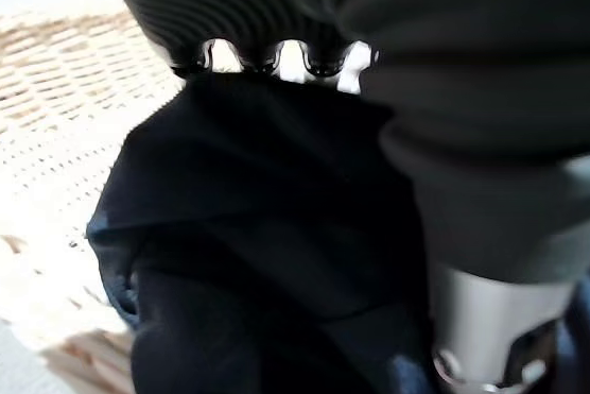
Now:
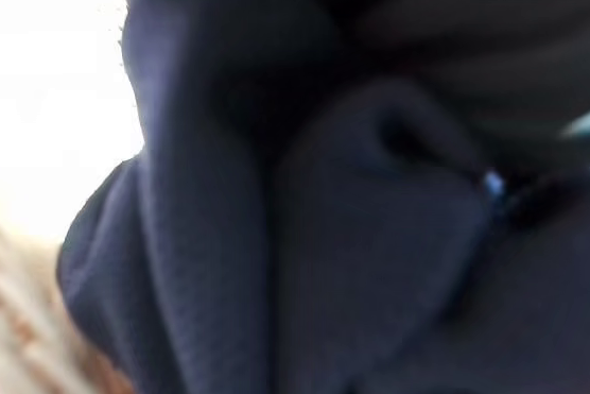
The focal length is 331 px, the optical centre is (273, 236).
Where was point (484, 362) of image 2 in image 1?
out of view
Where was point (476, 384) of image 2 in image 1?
out of view
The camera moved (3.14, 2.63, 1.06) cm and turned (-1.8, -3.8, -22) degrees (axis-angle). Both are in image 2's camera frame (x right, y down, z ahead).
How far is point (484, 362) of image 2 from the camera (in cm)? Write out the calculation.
Match in image 1: out of view, so can't triangulate
Depth by eye ≈ 5.2 cm
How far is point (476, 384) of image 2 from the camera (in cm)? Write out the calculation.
Match in image 1: out of view, so can't triangulate
Depth by eye ≈ 5.4 cm
